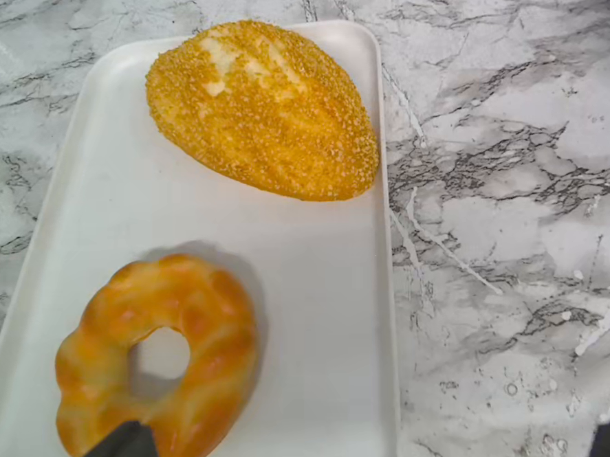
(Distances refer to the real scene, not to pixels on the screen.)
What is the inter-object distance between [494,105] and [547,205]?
7.3 centimetres

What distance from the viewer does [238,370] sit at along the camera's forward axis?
23.8cm

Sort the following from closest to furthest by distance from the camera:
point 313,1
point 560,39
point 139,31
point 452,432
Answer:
point 452,432, point 560,39, point 313,1, point 139,31

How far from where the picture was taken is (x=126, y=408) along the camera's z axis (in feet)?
0.790

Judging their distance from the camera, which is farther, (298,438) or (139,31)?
(139,31)

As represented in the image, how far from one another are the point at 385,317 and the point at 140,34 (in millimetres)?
291

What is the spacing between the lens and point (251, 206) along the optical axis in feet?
0.963

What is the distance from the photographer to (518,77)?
0.290 meters

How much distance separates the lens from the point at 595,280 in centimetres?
23.4

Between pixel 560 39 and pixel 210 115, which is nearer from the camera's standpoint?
pixel 210 115

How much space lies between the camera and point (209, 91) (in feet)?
0.887

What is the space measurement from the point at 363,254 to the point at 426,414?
8.4 centimetres

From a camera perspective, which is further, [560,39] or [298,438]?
[560,39]

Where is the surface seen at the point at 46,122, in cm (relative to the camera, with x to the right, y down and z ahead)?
(-18.7, -7.5, 36.2)

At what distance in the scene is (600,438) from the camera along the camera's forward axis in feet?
0.288

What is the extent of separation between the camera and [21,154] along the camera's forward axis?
1.165 feet

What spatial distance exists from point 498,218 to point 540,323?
0.059m

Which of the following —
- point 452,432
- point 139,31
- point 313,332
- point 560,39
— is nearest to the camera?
point 452,432

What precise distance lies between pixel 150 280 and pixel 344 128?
13.0 cm

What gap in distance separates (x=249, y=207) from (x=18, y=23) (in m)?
0.286

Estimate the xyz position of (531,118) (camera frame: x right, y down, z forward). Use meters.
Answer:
(0.147, -0.066, 0.277)

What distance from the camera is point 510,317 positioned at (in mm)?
238

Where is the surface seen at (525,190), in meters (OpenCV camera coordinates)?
(0.133, -0.021, 0.261)
